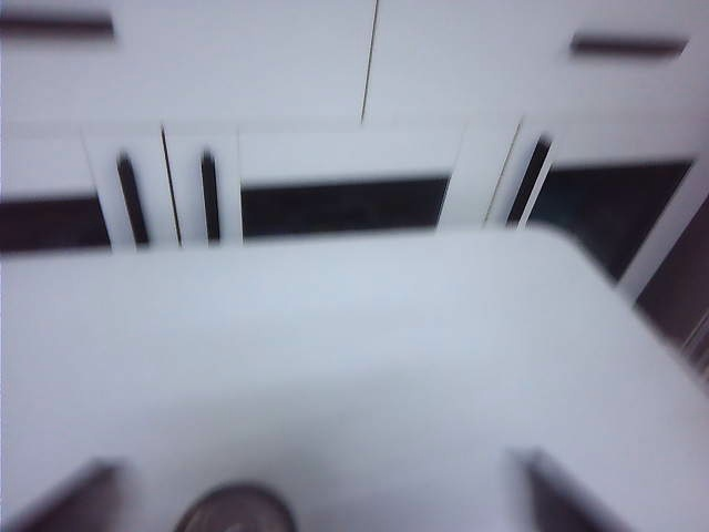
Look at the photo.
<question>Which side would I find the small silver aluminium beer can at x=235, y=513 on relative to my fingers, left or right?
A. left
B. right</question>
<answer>A.</answer>
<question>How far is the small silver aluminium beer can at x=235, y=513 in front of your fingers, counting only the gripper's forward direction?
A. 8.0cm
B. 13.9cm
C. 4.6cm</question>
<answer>A.</answer>
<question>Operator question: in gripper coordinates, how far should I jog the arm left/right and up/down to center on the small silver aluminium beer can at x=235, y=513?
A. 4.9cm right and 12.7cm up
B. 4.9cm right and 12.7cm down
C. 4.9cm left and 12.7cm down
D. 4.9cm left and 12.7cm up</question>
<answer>C.</answer>
